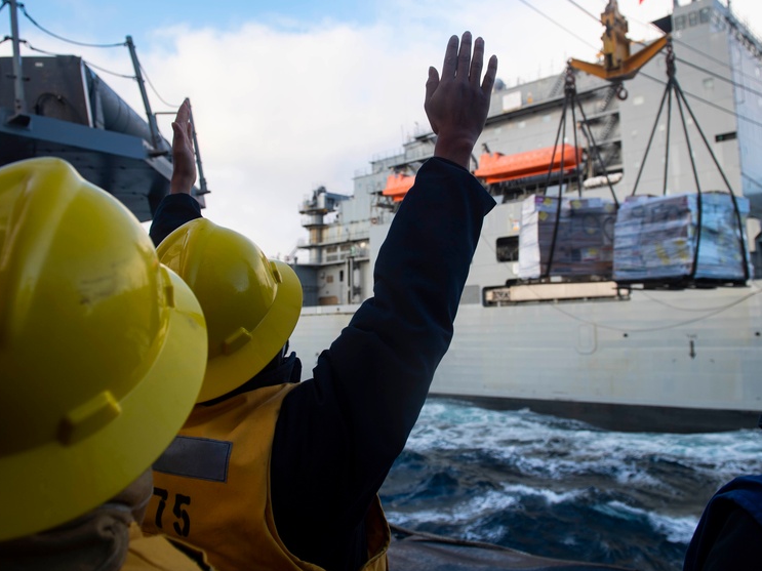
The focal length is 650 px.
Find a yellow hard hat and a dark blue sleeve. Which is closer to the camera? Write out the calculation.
Yellow hard hat: pixel (234, 299), depth: about 92.7 cm
Dark blue sleeve: pixel (375, 367), depth: about 83.0 cm
Depths: 83.0 < 92.7
Closer to the camera: dark blue sleeve
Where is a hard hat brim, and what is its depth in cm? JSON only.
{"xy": [258, 342], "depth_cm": 93.7}
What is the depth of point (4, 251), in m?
0.689
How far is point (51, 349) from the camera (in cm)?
69.7
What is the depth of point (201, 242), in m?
0.940
